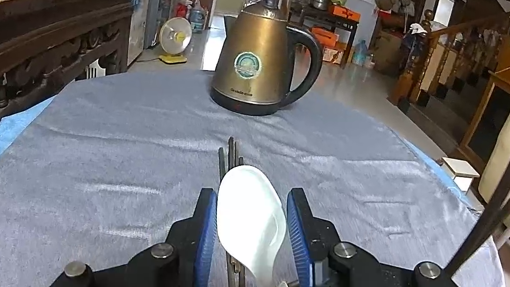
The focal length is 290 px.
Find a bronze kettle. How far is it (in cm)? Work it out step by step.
Location: (262, 64)
Opposite edges: (256, 116), (281, 14)
Apparent span = sqrt((281 - 256)^2 + (116 - 14)^2) = 105 px
Physical span: about 21.1 cm
Distance from the camera = focal length * physical span / apparent span = 290 * 21.1 / 105 = 58.3 cm
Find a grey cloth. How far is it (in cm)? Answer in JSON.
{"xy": [100, 176], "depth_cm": 32.7}
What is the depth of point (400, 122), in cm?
263.1
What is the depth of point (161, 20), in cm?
304.5
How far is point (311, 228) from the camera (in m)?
0.089
